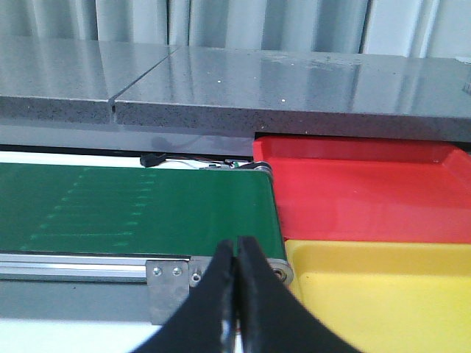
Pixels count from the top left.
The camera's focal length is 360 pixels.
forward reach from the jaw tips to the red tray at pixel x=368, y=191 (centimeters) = 36.9
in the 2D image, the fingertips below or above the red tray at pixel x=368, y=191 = below
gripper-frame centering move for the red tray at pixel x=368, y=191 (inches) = 7.2 right and 5.5 down
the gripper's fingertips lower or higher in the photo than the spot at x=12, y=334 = higher
